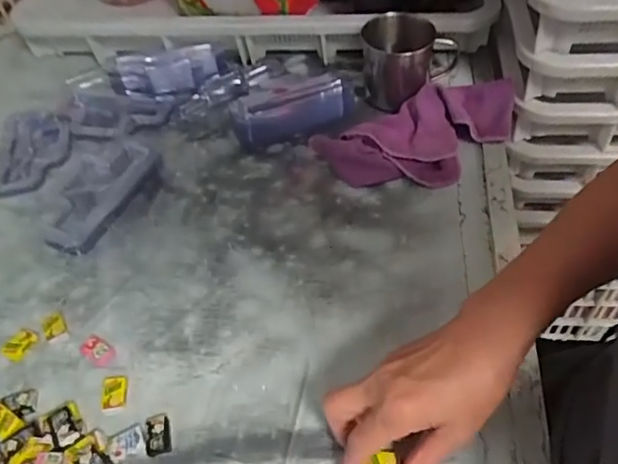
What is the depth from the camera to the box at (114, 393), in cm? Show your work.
Opposite edges: (115, 375), (115, 409)
True size across the line of sight ≈ 2.7 cm
Size in the image = 409 - 375 = 34 px
Focal length ≈ 530 px
Depth = focal length · true size / size in the image = 530 · 2.7 / 34 = 42.1 cm
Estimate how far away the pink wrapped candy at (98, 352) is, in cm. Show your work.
Opposite edges: (84, 341), (111, 362)
True size across the line of sight ≈ 2.9 cm
Size in the image = √((111 - 84)² + (362 - 341)²) = 34 px
Depth = focal length · true size / size in the image = 530 · 2.9 / 34 = 45.2 cm
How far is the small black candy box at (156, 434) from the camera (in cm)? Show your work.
Opposite edges: (156, 414), (159, 455)
True size across the line of sight ≈ 3.1 cm
Size in the image = √((159 - 156)² + (455 - 414)²) = 41 px
Depth = focal length · true size / size in the image = 530 · 3.1 / 41 = 40.1 cm
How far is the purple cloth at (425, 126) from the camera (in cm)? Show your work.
Opposite edges: (334, 173), (513, 89)
True size across the line of sight ≈ 21.0 cm
Size in the image = √((513 - 334)² + (173 - 89)²) = 198 px
Depth = focal length · true size / size in the image = 530 · 21.0 / 198 = 56.2 cm
